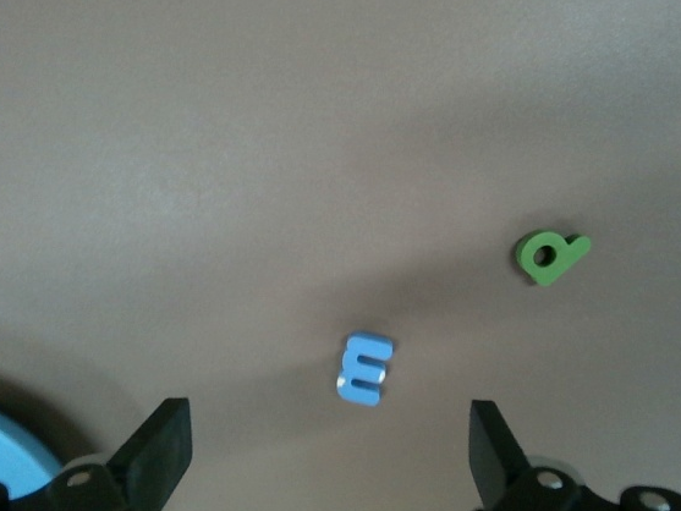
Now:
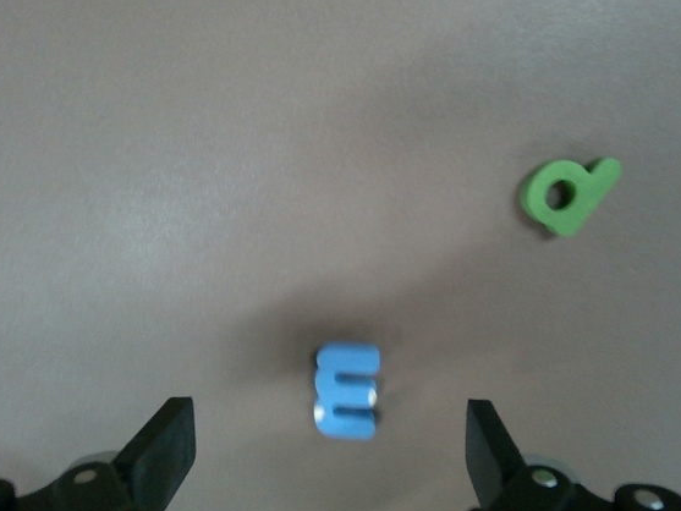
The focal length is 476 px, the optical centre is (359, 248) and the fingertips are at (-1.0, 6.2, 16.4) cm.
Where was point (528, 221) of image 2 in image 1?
[519, 270]
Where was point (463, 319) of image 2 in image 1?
[459, 331]
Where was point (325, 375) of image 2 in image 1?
[350, 355]
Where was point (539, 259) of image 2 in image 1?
[522, 299]
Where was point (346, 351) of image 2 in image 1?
[369, 340]
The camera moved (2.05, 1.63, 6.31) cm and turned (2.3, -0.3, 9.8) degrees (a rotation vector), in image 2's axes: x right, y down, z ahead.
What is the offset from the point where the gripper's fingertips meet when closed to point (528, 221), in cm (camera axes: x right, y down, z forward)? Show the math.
In image 1: (519, 270)
Lens distortion: small
With the camera's turn undone = (519, 270) rotated by (-2.3, 0.3, -9.8) degrees = (525, 261)
Shift in y = 261 - 221 = 40 px
Pixels from centre = 261 - 248 = 13 px
Depth = (focal length * move down - pixels from centre * move ahead) / shift = (476 * 1.63 - 13 * 6.31) / 40 = (775.88 - 82.03) / 40 = 693.85 / 40 = 17.3 cm
Right of the camera = (x - centre x) * depth / focal length = (528 - 359) * 17.3 / 476 = 6.1 cm
Down from the camera = (y - centre y) * depth / focal length = (221 - 248) * 17.3 / 476 = -1.0 cm
Offset = (right, down, depth) - fingertips = (6.1, -1.0, 17.3) - (-1.0, 6.2, 16.4) = (7.1, -7.2, 0.9) cm
Between the fingers? no
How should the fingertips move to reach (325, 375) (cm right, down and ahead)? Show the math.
In image 1: (350, 355)
Lens distortion: small
With the camera's turn undone = (350, 355) rotated by (-2.3, 0.3, -9.8) degrees = (373, 375)
Shift in x = 373 - 325 = 48 px
Pixels from centre = 373 - 359 = 14 px
Depth = (focal length * move right - pixels from centre * move ahead) / shift = (476 * 2.05 - 14 * 6.31) / 48 = (975.8 - 88.34) / 48 = 887.46 / 48 = 18.5 cm
Right of the camera = (x - centre x) * depth / focal length = (325 - 359) * 18.5 / 476 = -1.3 cm
Down from the camera = (y - centre y) * depth / focal length = (375 - 248) * 18.5 / 476 = 4.9 cm
Offset = (right, down, depth) - fingertips = (-1.3, 4.9, 18.5) - (-1.0, 6.2, 16.4) = (-0.3, -1.3, 2.1) cm
Between the fingers? no
